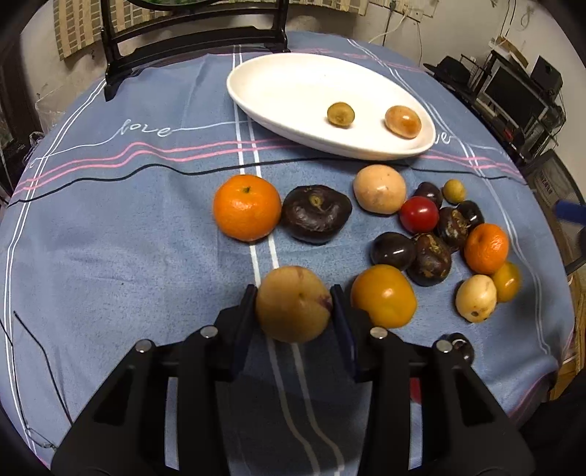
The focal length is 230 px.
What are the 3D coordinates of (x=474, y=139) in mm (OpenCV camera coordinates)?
(322, -164, 275)

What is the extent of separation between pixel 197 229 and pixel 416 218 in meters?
0.162

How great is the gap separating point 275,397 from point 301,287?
69 mm

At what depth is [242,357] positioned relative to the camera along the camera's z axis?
7.6 cm

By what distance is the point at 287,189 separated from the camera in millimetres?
179

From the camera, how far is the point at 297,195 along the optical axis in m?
0.152

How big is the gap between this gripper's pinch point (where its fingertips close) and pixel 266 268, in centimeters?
2.4

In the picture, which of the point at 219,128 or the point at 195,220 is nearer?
the point at 195,220

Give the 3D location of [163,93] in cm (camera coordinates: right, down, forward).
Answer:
(-18.4, -19.6, 23.6)

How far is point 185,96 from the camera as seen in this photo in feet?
0.763

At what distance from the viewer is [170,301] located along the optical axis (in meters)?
0.121

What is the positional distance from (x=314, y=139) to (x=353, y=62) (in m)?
0.338

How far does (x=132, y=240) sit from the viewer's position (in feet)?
0.441

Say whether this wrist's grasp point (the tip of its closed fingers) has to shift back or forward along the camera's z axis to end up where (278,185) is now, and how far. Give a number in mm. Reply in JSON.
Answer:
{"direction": "forward", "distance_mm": 49}

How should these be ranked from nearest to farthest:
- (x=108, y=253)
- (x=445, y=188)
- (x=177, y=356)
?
(x=177, y=356) → (x=108, y=253) → (x=445, y=188)

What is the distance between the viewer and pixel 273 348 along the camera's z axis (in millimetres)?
116

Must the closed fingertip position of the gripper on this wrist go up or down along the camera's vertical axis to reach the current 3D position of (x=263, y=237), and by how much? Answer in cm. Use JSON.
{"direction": "up", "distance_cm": 3.1}

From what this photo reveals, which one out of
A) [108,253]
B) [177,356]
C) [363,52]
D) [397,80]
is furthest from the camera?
[363,52]

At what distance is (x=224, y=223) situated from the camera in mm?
133

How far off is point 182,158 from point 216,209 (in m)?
0.089

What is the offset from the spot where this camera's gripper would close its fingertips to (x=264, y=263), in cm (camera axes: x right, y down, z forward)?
(-1.8, -1.5, 1.5)

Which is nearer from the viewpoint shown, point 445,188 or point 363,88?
point 445,188

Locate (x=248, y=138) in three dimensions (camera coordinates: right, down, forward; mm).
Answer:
(-42, -90, 201)

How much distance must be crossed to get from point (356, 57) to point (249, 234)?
1.557 feet

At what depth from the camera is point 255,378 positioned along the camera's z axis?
10.6 centimetres

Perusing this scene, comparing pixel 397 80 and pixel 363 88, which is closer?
pixel 363 88

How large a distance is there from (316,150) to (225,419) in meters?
0.222
